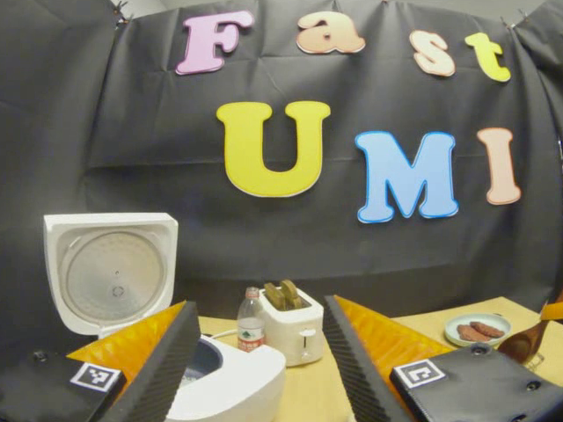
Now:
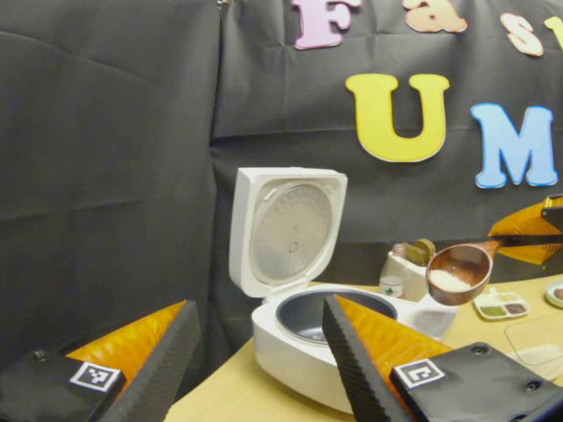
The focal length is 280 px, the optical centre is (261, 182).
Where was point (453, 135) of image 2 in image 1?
[333, 167]
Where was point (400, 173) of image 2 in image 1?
[272, 208]
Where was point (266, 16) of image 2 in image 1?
[156, 38]
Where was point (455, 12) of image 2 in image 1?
[355, 31]
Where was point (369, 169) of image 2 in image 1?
[238, 204]
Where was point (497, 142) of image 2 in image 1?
[383, 173]
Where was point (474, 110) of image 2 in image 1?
[359, 139]
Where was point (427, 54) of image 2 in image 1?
[313, 78]
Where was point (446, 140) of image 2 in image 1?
[323, 172]
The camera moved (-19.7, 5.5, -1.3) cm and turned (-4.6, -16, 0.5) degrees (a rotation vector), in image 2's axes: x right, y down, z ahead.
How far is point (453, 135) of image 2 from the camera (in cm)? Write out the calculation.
Same point in image 1: (333, 167)
Lens distortion: too large to triangulate
Depth ≈ 77.8 cm
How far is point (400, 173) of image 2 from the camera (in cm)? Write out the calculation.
Same point in image 1: (272, 208)
Lens distortion: too large to triangulate
Depth ≈ 84.7 cm
